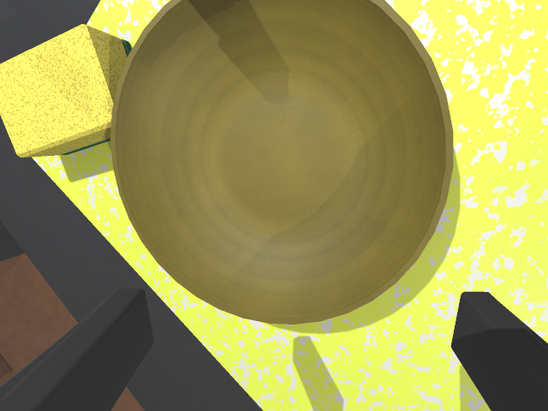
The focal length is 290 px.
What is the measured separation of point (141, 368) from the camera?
275 mm

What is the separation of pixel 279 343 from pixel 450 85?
205 millimetres

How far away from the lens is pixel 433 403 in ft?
0.641

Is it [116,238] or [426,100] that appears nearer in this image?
[426,100]

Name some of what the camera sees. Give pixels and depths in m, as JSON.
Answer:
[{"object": "sponge", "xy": [60, 92], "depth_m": 0.187}, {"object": "bowl", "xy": [282, 151], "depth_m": 0.184}]

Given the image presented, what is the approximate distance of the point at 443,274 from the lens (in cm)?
17.4

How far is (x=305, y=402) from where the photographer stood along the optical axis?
0.747 feet

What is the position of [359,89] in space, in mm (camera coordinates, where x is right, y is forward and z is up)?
(47, 156, 63)

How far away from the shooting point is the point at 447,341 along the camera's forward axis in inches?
7.20

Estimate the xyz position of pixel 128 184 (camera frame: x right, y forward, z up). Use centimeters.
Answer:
(-8.6, 18.4, 1.2)

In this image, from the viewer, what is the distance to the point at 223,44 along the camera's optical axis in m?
0.166

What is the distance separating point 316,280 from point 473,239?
0.096 meters

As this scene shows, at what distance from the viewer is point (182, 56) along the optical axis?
0.556ft

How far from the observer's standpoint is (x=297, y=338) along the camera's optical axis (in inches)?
8.52

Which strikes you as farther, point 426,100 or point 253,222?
point 253,222

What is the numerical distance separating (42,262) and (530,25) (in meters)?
0.387

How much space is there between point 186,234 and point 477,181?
0.588ft

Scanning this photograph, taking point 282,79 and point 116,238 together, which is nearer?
point 282,79
